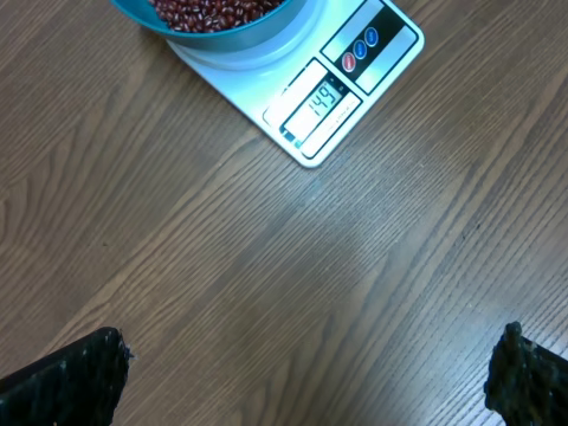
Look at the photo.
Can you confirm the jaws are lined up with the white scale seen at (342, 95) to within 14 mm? nope
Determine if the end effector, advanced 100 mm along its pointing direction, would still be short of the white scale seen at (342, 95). yep
